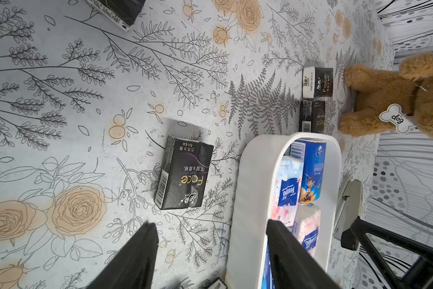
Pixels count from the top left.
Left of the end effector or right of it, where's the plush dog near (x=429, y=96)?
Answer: right
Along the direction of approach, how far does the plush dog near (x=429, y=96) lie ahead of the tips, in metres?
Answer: 0.235
